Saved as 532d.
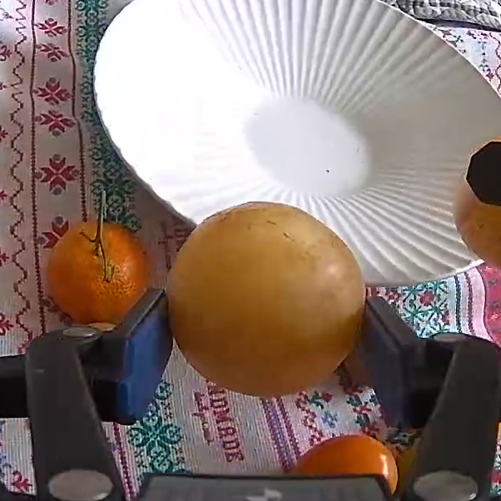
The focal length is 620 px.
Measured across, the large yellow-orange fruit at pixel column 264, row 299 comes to 4.2 cm.
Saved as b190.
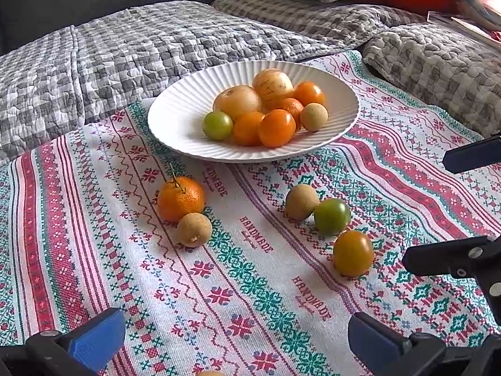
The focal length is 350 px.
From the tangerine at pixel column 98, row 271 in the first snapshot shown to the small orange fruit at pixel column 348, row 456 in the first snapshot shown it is 10.4 cm.
